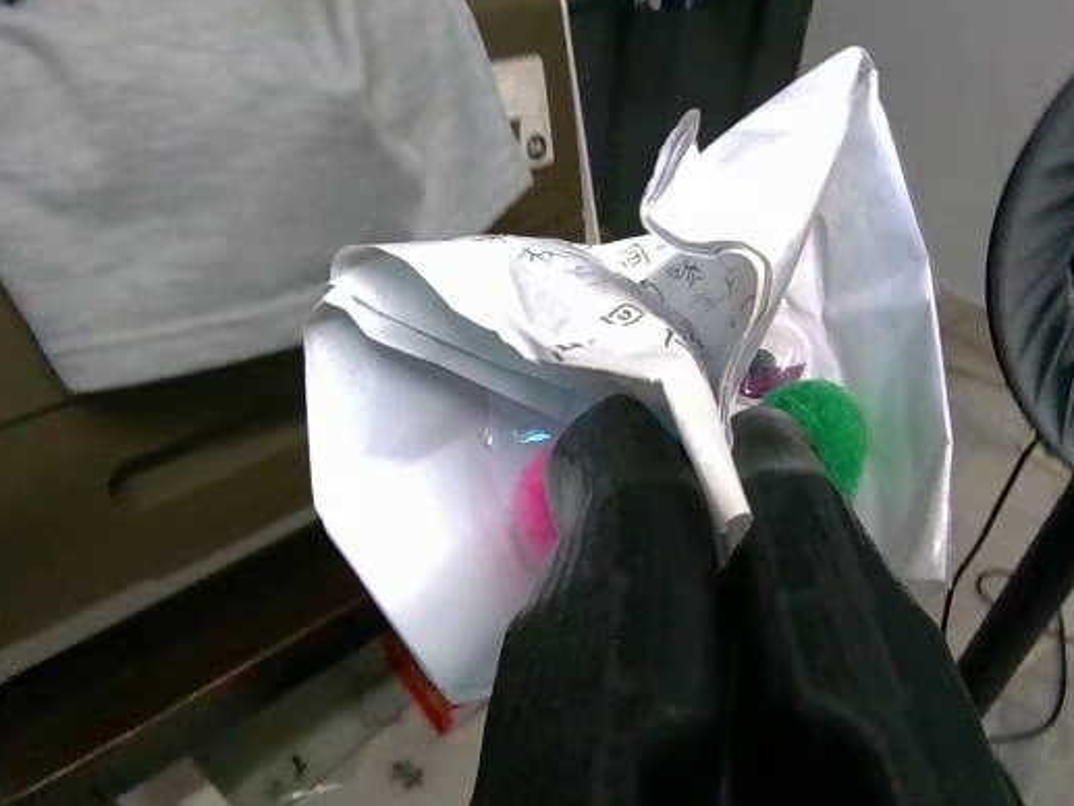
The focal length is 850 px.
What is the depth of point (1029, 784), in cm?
86.6
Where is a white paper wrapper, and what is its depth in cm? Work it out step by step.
Pixel: (455, 347)
Edges: (312, 464), (932, 304)
Apparent size = sqrt((932 - 312)**2 + (464 - 304)**2) = 640 px
Real size ~ 9.2 cm
Depth = focal length * real size / apparent size = 850 * 9.2 / 640 = 12.2 cm
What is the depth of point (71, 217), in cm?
27.0
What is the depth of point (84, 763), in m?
0.396
